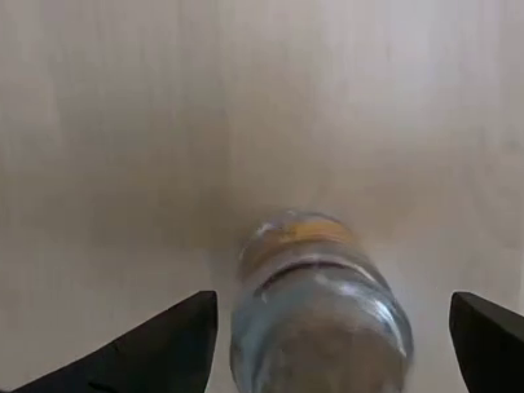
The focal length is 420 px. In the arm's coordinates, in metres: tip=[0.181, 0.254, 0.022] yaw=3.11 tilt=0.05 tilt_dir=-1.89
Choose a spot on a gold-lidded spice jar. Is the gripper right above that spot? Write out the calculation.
Gold-lidded spice jar: at (322, 336)
Going straight down, the gripper lands at: (334, 305)
Gap right in the picture ≈ -0.006 m
Gap up in the picture ≈ 0.007 m, ignoring height (the point only appears below the landing spot because of the viewpoint)
Picture right, in the arm's axes = (cos(yaw), sin(yaw)) = (cos(3.11), sin(3.11)) = (-1.000, 0.032)
Picture up, in the arm's axes = (-sin(yaw), cos(yaw)) = (-0.032, -1.000)
Move = gap right × picture right + gap up × picture up = -0.006 × (-1.000, 0.032) + 0.007 × (-0.032, -1.000) = (0.006, -0.007) m
Target = tip + move = (0.181, 0.254) + (0.006, -0.007) = (0.187, 0.247) m
Distance to move = √(0.006² + (-0.007)²) = 0.009 m
Lined up (within 0.02 m)? 0.009 < 0.02, so yes
